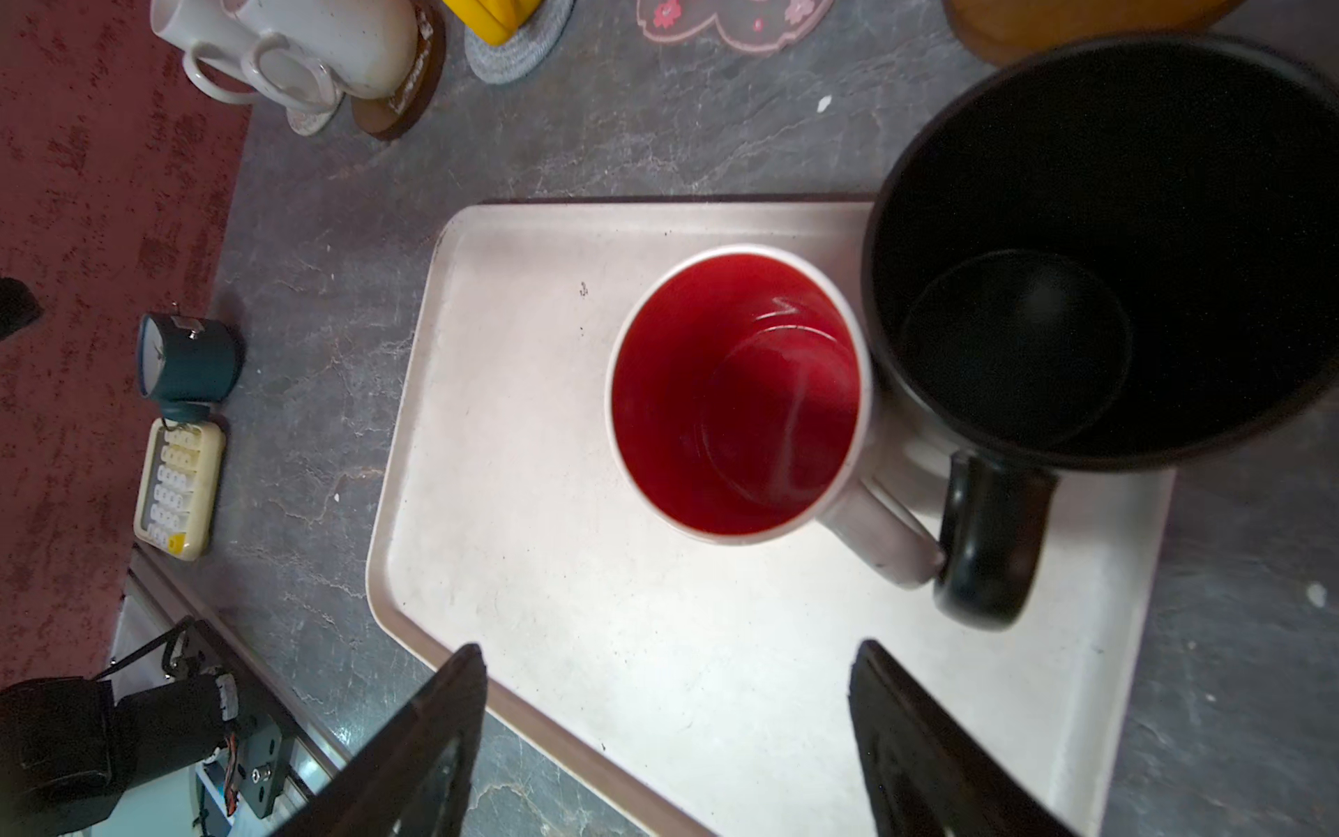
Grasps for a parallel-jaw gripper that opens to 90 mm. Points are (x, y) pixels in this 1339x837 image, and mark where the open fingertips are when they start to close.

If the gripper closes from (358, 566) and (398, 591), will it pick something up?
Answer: No

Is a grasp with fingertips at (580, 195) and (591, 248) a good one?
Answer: No

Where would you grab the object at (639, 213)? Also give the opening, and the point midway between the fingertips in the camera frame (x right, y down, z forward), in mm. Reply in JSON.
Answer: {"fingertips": [[543, 250], [547, 188]], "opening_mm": 38, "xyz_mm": [-72, -111, 293]}

